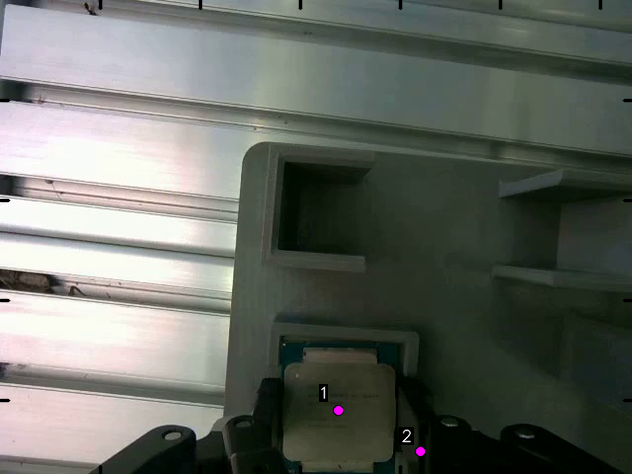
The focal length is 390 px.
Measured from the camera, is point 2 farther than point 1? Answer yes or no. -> No.
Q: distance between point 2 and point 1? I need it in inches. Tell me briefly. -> Close to 1.5 inches.
